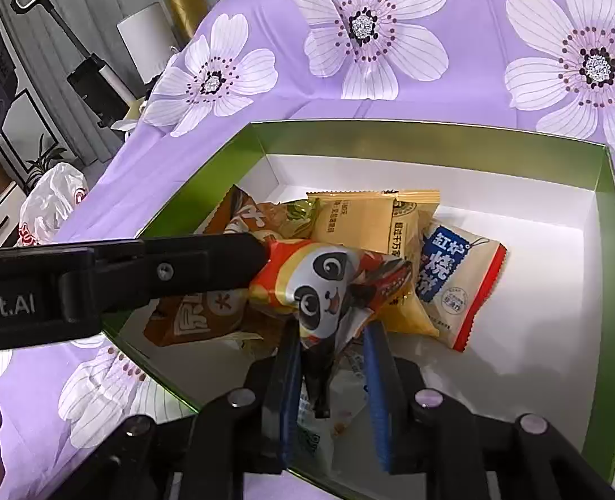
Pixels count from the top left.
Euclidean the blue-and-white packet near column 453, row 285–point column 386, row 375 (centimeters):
11.6
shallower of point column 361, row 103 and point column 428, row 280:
point column 428, row 280
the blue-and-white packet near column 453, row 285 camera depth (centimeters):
18.3
